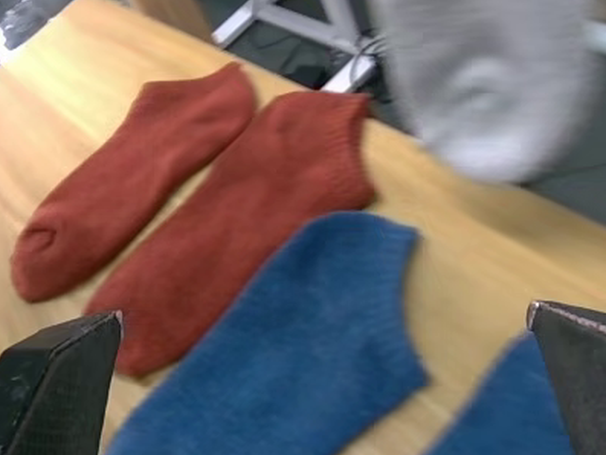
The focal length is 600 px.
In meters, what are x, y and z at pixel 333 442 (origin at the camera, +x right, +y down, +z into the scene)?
(0.012, 0.085, 0.232)

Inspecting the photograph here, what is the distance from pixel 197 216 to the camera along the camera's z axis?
0.32 meters

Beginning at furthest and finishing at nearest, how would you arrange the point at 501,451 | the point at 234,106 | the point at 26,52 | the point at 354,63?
the point at 354,63 → the point at 26,52 → the point at 234,106 → the point at 501,451

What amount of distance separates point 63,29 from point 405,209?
1.284 feet

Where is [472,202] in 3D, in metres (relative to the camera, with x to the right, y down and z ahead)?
(0.077, -0.011, 0.274)

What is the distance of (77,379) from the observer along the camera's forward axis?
0.08 meters

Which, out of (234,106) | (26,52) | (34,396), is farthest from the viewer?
(26,52)

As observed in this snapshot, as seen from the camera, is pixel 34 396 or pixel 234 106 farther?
pixel 234 106

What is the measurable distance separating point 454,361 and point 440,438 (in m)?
0.03

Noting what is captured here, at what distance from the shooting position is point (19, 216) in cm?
39.6

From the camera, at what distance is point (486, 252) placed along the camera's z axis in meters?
0.26

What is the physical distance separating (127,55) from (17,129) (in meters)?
0.10

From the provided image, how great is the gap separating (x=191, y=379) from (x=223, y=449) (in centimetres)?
3.8

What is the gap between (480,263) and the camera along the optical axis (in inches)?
10.03

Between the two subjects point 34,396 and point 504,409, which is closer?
point 34,396

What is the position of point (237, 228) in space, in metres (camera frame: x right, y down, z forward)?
(-0.034, 0.001, 0.312)

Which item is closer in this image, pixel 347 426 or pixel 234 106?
pixel 347 426

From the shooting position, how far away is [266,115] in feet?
1.16

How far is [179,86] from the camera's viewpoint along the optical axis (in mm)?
399

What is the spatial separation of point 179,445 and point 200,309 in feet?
0.23

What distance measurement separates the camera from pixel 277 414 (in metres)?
0.24

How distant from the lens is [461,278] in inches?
10.00

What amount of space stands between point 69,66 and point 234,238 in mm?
269
